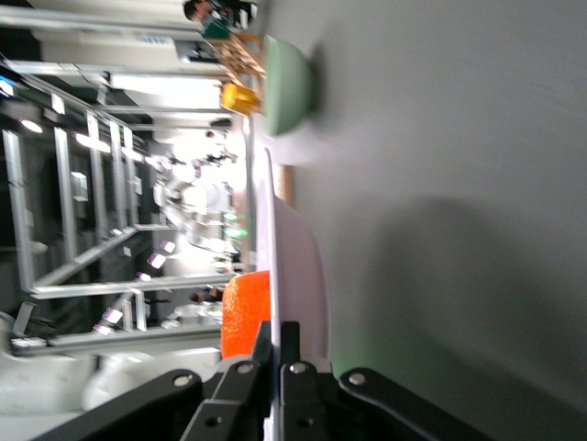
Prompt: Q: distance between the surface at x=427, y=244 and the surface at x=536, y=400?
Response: approximately 9.8 centimetres

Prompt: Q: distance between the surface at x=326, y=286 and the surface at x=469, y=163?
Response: approximately 9.8 centimetres

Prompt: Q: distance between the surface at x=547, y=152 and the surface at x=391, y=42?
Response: approximately 16.3 centimetres

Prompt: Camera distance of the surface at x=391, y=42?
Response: approximately 26.0 centimetres

